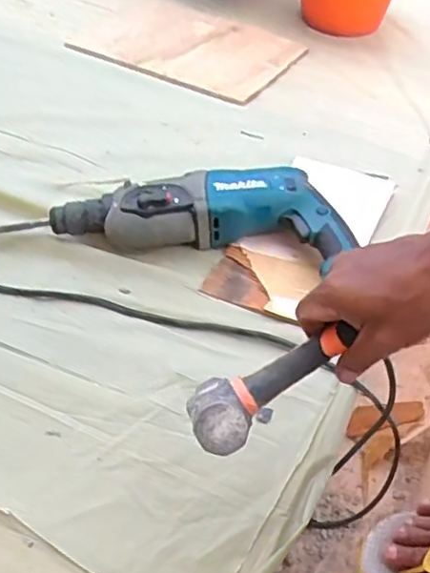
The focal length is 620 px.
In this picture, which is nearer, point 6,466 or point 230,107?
point 6,466

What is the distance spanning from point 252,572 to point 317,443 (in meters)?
0.155

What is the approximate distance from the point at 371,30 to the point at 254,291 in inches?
33.30

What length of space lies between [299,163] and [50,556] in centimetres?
69.4

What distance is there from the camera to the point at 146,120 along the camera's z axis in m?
1.057

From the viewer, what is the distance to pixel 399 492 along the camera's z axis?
87.2 cm

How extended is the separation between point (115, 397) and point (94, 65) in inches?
29.70

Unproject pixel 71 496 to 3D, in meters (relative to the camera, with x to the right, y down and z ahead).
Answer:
(-0.137, 0.201, 0.578)

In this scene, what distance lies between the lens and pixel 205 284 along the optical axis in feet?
2.599

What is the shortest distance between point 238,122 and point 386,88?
346 mm

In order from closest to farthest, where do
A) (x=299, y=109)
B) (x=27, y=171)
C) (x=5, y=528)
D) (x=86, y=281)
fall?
(x=5, y=528), (x=86, y=281), (x=27, y=171), (x=299, y=109)

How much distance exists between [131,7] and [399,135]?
65.5 cm

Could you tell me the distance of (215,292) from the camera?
0.784 m

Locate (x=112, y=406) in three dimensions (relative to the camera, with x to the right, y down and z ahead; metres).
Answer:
(-0.109, 0.129, 0.653)

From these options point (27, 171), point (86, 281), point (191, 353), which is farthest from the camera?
point (27, 171)

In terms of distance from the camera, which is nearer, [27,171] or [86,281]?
[86,281]

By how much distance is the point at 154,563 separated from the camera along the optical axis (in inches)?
20.98

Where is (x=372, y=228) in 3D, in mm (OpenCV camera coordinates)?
(250, -89, 990)

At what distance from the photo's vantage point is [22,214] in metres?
0.849

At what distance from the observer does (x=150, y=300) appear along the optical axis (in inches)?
30.02

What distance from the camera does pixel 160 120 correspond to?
106.4 centimetres

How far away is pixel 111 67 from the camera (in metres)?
1.178

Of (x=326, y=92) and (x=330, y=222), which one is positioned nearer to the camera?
(x=330, y=222)
